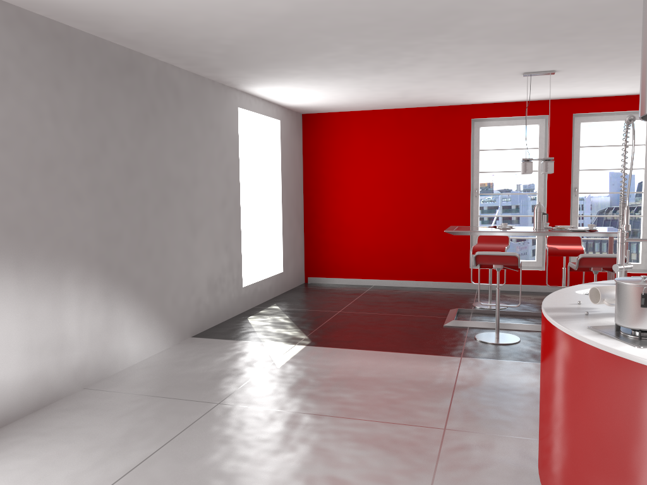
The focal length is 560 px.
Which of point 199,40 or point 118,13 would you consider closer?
point 118,13

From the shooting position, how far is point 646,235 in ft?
24.2

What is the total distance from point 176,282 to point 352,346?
1.75m

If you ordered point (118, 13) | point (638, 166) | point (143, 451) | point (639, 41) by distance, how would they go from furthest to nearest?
point (638, 166) → point (639, 41) → point (118, 13) → point (143, 451)

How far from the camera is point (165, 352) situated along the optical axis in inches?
198

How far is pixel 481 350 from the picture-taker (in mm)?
4948

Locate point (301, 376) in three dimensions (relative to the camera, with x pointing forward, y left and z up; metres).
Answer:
(4.33, 0.17, -1.03)

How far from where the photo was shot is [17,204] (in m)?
3.53

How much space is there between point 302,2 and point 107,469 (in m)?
2.92

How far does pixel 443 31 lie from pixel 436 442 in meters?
2.91

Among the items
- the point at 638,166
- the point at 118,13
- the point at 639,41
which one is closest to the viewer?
the point at 118,13

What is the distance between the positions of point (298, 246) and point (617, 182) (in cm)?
449

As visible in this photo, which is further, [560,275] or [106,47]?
[560,275]

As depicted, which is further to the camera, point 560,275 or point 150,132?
point 560,275

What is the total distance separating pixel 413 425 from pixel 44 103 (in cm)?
316

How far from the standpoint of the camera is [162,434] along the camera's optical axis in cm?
332

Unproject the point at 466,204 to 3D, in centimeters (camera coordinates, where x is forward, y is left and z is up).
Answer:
(792, -202, 53)

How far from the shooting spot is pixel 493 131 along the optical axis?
785 cm

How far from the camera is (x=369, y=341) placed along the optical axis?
17.4ft

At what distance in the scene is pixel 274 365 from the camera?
15.1ft

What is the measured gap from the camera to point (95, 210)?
4.20 metres

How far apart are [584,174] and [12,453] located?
7.18 metres

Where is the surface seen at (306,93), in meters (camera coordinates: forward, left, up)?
(6.73, 0.20, 1.80)
